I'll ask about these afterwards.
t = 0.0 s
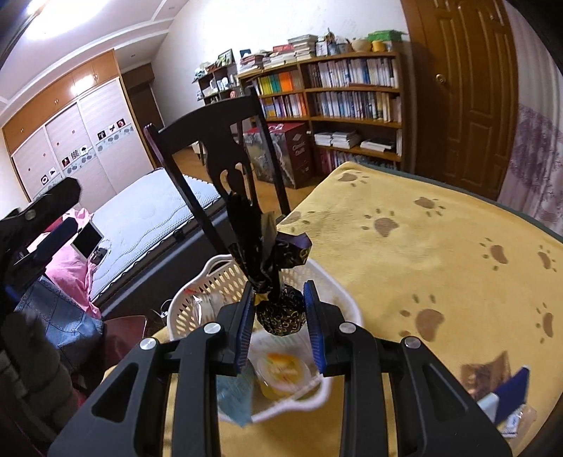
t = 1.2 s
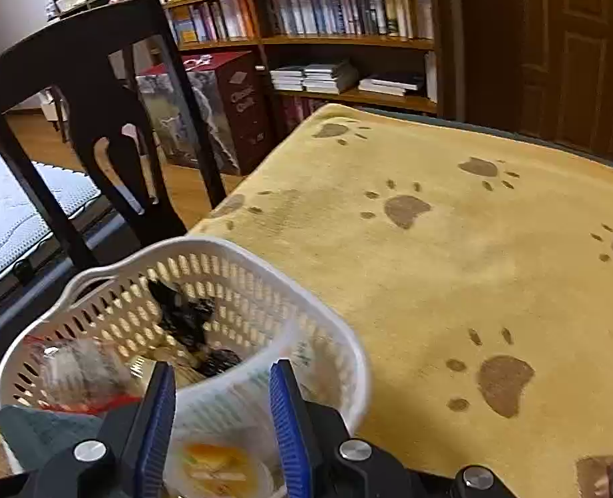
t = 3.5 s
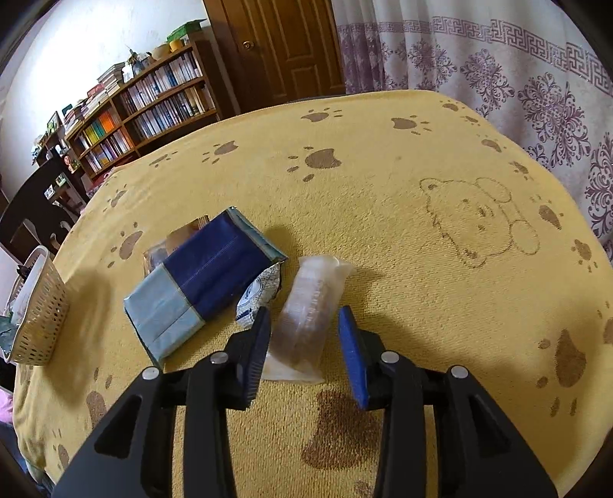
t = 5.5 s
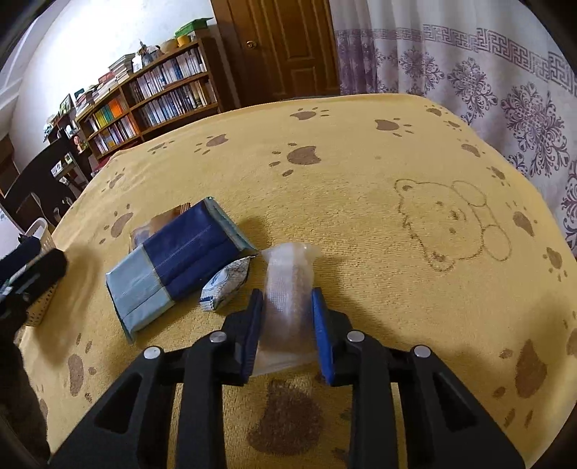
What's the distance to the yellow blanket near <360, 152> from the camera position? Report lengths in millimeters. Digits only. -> 223
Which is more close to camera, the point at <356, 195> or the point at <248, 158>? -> point at <356, 195>
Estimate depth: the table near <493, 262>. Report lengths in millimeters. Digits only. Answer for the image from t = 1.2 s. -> 300
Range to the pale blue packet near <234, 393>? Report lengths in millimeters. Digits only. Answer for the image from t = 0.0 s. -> 126
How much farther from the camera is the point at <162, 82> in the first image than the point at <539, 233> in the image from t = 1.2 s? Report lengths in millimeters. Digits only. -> 3113
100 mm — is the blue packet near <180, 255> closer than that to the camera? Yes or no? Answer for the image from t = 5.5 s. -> No
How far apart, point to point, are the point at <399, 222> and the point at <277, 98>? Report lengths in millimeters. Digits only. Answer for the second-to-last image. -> 1662
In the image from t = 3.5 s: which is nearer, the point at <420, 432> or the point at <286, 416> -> point at <420, 432>
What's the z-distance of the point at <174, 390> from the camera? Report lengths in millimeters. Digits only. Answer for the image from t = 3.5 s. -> 63
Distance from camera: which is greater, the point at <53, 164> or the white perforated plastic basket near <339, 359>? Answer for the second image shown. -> point at <53, 164>
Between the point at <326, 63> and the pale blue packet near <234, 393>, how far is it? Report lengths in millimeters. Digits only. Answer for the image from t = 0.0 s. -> 1862
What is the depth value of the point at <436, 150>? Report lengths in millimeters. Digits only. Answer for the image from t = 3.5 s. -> 216
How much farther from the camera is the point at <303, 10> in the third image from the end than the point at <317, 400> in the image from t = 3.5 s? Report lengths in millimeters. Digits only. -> 1465
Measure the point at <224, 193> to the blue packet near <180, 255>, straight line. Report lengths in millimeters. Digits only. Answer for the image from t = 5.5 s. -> 96
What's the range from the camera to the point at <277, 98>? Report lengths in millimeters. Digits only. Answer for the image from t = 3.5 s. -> 1412
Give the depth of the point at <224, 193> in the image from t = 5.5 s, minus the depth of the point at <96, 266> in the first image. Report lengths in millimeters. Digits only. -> -812
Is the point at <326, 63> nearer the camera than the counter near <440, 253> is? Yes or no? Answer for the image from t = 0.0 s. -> No
